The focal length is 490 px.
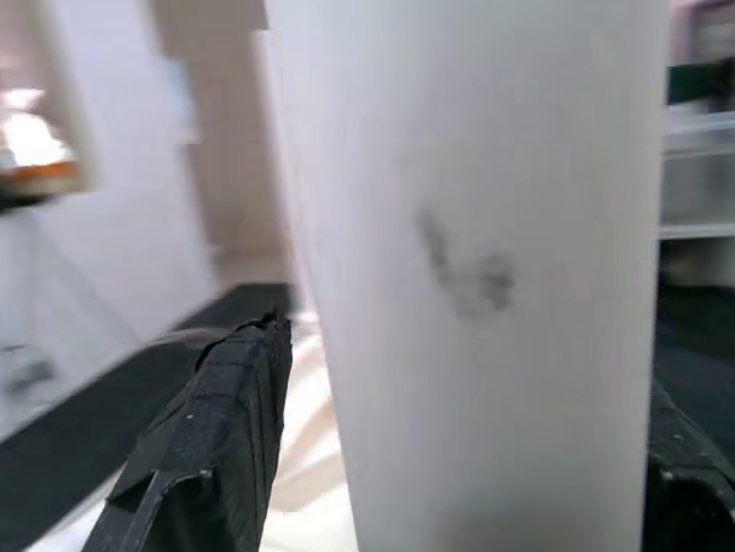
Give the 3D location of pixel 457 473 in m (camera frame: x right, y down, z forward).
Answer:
(0.010, 0.022, 0.054)

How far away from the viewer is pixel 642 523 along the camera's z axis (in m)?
0.060

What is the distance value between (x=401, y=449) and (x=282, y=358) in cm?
4.6

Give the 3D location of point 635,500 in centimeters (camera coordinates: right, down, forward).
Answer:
(3.2, 2.7, 5.8)

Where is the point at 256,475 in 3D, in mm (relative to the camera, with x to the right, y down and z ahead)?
(-16, 30, 73)

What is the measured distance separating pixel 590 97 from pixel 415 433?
0.037 meters

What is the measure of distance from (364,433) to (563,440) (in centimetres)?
2.2

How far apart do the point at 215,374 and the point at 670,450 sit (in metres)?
0.062

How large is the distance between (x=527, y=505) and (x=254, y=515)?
40 mm

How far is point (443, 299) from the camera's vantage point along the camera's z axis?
49 mm

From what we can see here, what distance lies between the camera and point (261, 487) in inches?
2.98

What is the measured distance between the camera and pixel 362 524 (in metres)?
0.064

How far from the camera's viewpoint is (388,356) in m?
0.052

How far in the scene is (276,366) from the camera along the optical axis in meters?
0.091

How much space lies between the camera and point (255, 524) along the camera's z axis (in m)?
0.074

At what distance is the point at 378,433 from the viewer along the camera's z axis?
0.056m

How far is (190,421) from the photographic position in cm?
6.6
